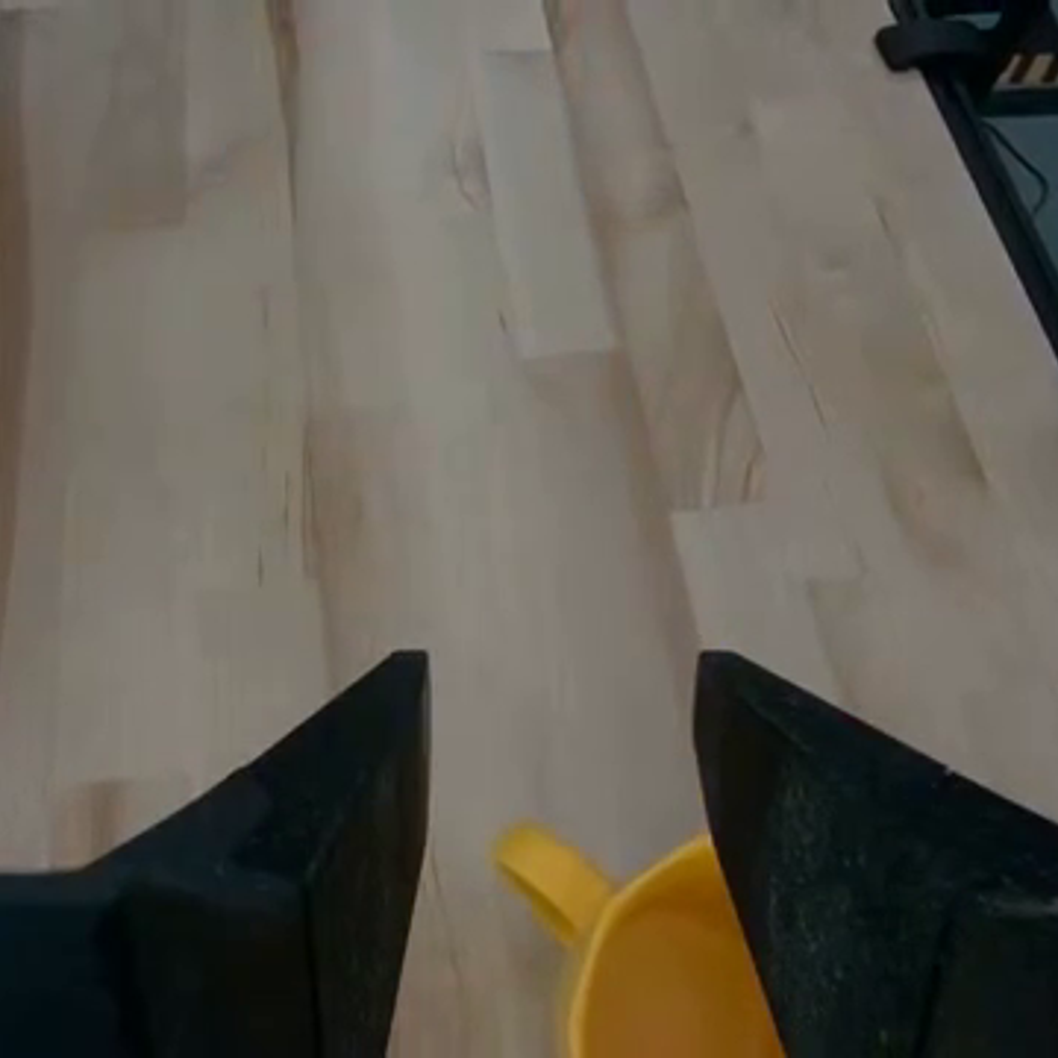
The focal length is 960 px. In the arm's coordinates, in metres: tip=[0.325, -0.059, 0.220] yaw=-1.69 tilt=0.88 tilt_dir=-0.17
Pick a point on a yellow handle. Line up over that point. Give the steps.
Yellow handle: pixel (565, 891)
Spot straight below the gripper: (489, 951)
Error right in the picture ≈ 0.016 m
Error up in the picture ≈ 0.004 m
Picture right, in the arm's axes = (cos(yaw), sin(yaw)) = (cos(-1.69), sin(-1.69)) = (-0.119, -0.993)
Picture up, in the arm's axes = (-sin(yaw), cos(yaw)) = (0.993, -0.119)
Move = error right * picture right + error up * picture up = 0.016 * (-0.119, -0.993) + 0.004 * (0.993, -0.119) = (0.002, -0.016) m
New position = tip + move = (0.325, -0.059) + (0.002, -0.016) = (0.327, -0.075) m
Length of the move = sqrt(0.002^2 + (-0.016)^2) = 0.016 m
Lined up to begin with (within 0.02 m)? 0.016 < 0.02, so yes
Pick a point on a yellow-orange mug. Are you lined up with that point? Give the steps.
Yellow-orange mug: pixel (665, 1000)
Spot straight below the gripper: (489, 951)
Error right in the picture ≈ 0.054 m
Error up in the picture ≈ -0.016 m
Picture right, in the arm's axes = (cos(yaw), sin(yaw)) = (cos(-1.69), sin(-1.69)) = (-0.119, -0.993)
Picture up, in the arm's axes = (-sin(yaw), cos(yaw)) = (0.993, -0.119)
Move = error right * picture right + error up * picture up = 0.054 * (-0.119, -0.993) + (-0.016) * (0.993, -0.119) = (-0.022, -0.052) m
New position = tip + move = (0.325, -0.059) + (-0.022, -0.052) = (0.303, -0.111) m
Length of the move = sqrt((-0.022)^2 + (-0.052)^2) = 0.056 m
Lined up (within 0.02 m)? 0.056 >= 0.02, so no
